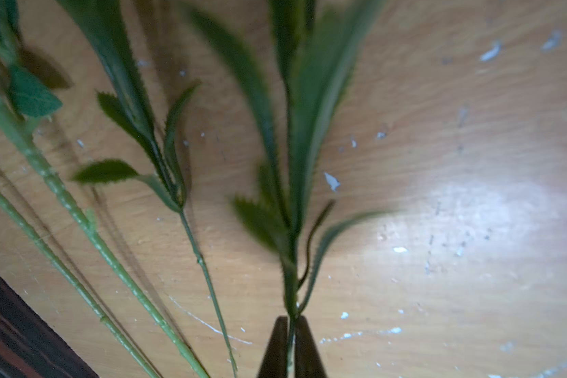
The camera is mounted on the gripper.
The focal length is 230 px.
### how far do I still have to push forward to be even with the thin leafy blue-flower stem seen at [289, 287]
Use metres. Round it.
Roughly 0.02 m.

